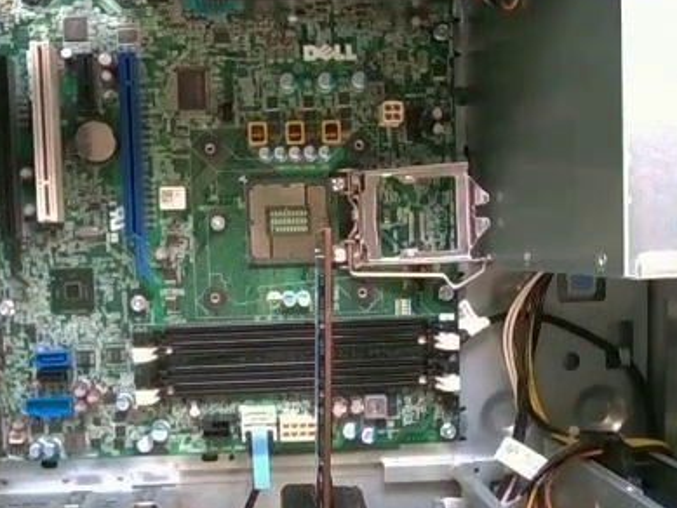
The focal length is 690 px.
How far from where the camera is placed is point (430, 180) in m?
0.36

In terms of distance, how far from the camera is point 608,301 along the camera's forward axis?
0.38 meters

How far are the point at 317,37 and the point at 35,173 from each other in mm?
155

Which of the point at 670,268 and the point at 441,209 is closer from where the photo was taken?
the point at 670,268

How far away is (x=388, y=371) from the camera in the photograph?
1.154 ft

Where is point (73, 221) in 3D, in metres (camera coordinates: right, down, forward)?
(-0.133, -0.016, 0.336)

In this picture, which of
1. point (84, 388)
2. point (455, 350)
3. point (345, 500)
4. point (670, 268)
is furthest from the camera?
point (455, 350)

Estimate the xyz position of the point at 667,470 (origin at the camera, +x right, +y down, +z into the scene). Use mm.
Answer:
(146, 97, 314)

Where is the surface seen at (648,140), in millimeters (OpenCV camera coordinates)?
(95, -35, 222)

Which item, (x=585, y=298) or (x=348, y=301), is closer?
(x=348, y=301)

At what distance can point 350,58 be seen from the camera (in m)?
0.35

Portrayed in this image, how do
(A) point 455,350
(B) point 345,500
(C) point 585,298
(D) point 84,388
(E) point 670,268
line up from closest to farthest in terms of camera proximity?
(B) point 345,500 → (E) point 670,268 → (D) point 84,388 → (A) point 455,350 → (C) point 585,298

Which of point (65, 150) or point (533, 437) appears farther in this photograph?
point (533, 437)

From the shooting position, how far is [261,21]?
1.139 feet

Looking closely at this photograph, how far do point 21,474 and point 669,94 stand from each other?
13.16 inches

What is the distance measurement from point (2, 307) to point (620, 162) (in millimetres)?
281

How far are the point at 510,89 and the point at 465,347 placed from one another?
0.14m

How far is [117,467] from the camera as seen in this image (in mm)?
349

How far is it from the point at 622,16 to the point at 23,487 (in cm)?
34.0

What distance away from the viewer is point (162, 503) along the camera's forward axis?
33.5cm

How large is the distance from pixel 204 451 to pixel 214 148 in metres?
0.15

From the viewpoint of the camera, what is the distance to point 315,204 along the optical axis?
348 mm

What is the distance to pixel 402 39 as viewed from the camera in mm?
356
